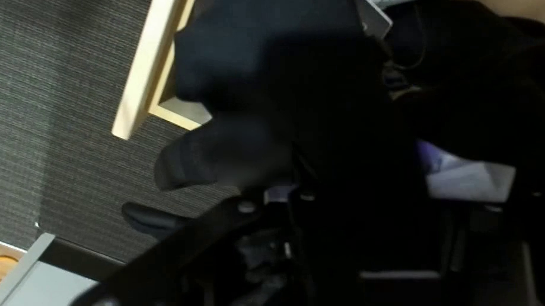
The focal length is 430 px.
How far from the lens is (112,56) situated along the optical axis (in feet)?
3.581

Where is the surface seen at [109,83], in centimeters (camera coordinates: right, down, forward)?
(-43.4, -18.6, 112.4)

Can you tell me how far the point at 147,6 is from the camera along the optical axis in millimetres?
1033

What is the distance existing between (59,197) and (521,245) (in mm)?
1389

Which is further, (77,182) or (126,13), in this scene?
(77,182)

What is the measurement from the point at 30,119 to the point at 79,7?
0.366 metres

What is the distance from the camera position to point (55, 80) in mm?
1126

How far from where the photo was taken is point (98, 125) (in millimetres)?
1180

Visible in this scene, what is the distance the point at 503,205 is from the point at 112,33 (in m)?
1.097

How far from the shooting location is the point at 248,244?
11.9cm

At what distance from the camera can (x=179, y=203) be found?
4.226 feet

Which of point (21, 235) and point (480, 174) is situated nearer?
point (480, 174)

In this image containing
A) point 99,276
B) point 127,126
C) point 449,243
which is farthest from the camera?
point 99,276

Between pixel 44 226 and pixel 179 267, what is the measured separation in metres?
1.447

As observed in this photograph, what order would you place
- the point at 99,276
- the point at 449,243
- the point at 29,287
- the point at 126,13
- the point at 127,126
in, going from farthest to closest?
the point at 99,276, the point at 29,287, the point at 126,13, the point at 127,126, the point at 449,243

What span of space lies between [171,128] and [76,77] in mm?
283

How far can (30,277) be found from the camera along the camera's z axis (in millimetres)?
1214

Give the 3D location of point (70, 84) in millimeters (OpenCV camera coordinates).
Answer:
(-544, -183, 1131)

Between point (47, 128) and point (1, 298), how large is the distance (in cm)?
46.9

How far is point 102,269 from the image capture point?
1343 mm

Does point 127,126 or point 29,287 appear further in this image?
point 29,287

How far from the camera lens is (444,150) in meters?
0.122

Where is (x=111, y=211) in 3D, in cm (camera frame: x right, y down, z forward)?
(-49.4, 17.9, 130.8)
